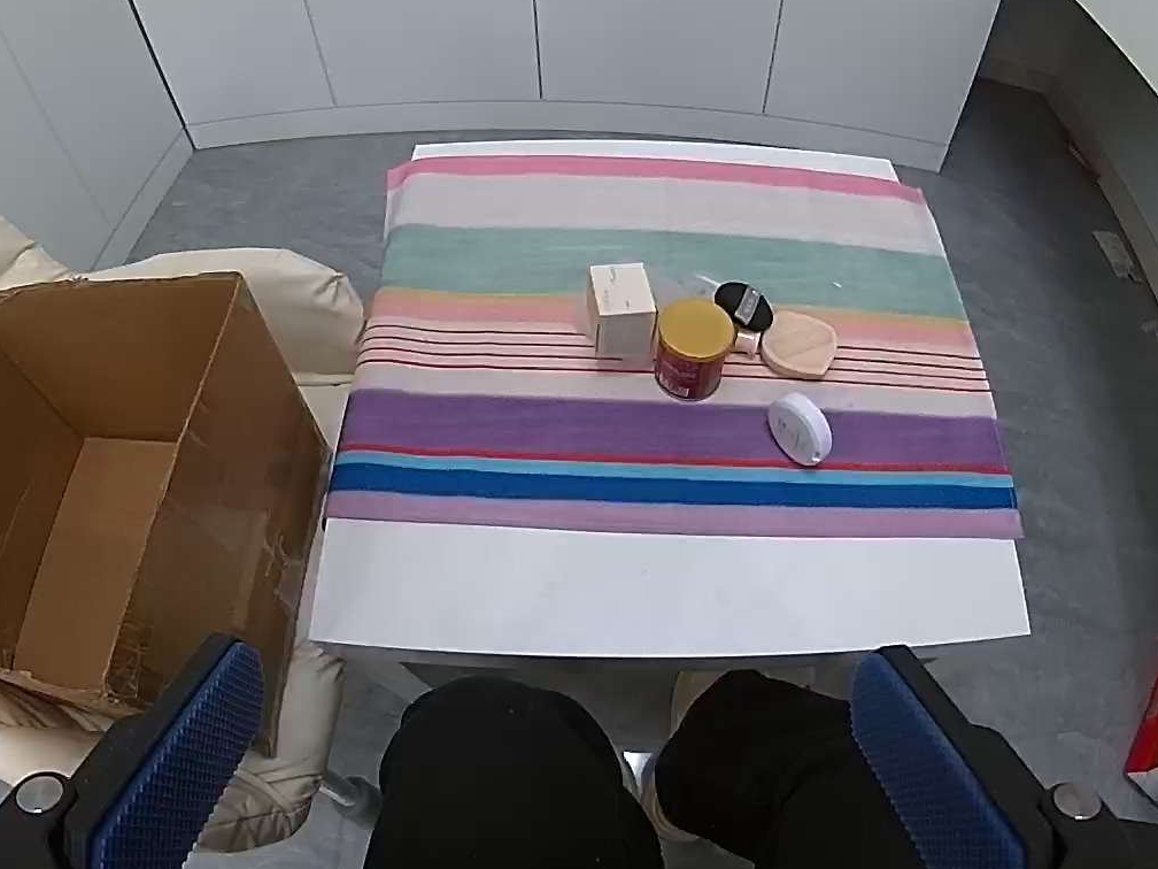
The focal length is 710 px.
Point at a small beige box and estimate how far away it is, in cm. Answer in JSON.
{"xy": [622, 307], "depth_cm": 50.0}
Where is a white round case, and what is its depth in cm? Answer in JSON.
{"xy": [800, 431], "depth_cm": 49.1}
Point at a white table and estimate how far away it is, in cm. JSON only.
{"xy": [665, 592], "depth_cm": 47.7}
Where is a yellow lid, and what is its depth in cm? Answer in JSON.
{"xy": [694, 351], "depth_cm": 50.1}
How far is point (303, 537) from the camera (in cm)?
52.9
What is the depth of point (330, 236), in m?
1.301
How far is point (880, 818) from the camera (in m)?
0.334
